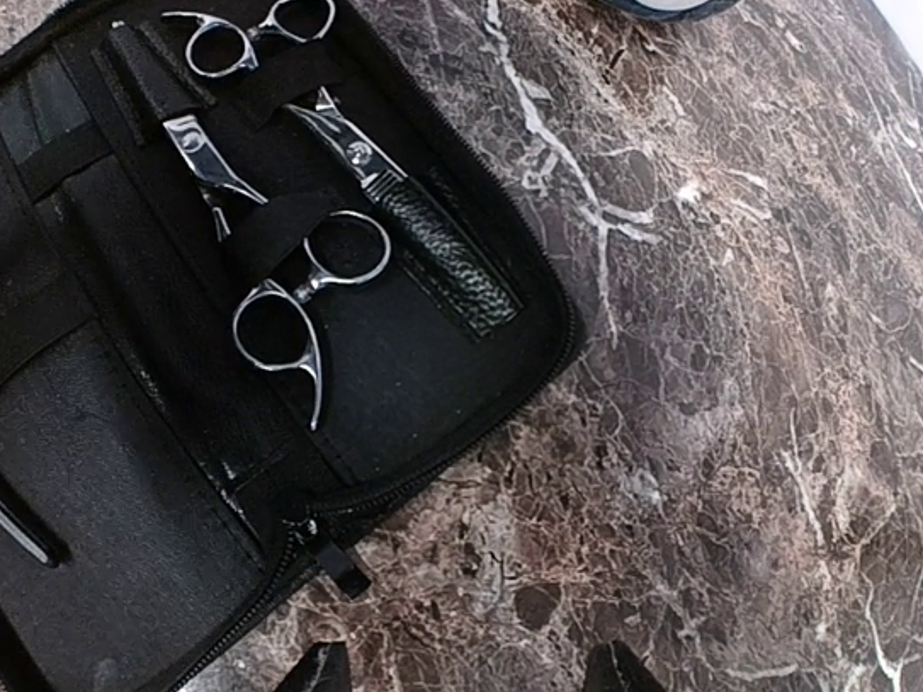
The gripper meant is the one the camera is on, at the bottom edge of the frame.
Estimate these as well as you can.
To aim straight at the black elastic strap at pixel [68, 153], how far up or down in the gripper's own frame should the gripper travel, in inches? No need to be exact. Up: 3 inches
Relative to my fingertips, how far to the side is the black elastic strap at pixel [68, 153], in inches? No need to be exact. Left: 5 inches
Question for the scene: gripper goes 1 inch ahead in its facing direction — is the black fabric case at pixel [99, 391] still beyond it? Yes
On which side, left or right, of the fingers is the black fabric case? Left
